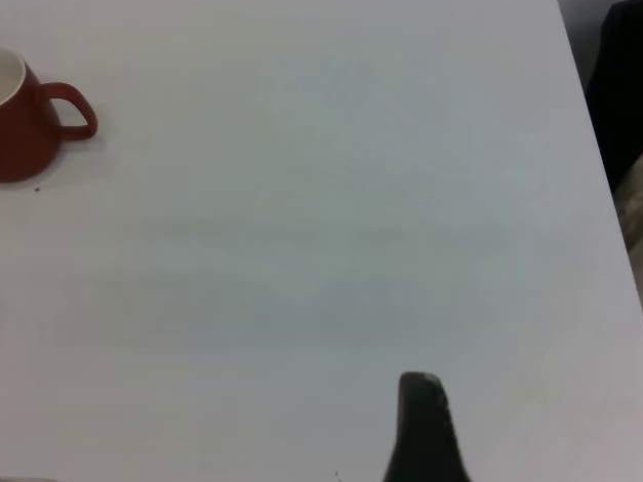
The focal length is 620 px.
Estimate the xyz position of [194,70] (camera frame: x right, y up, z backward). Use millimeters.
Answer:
(-126, 169, -620)

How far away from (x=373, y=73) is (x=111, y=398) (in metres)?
0.39

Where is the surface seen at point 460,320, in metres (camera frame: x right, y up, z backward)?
(0.111, -0.064, -0.500)

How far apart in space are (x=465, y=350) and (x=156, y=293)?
9.78 inches

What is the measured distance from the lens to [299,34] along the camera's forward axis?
2.133ft

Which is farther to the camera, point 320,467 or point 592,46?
point 592,46

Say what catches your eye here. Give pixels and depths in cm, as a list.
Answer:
- red cup (18, 127): 48.8 cm

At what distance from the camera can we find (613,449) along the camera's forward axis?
0.46 metres

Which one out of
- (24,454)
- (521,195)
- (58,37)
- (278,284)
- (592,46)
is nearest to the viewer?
(24,454)

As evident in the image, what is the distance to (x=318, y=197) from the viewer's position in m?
0.55

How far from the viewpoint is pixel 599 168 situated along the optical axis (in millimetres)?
580

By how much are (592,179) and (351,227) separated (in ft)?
0.74

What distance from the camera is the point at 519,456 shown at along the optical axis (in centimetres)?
45.0

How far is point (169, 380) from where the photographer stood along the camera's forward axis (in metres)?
0.47

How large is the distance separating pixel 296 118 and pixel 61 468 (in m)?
0.35

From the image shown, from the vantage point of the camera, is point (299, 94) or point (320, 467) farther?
point (299, 94)

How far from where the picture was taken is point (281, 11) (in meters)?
0.67

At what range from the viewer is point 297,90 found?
612mm
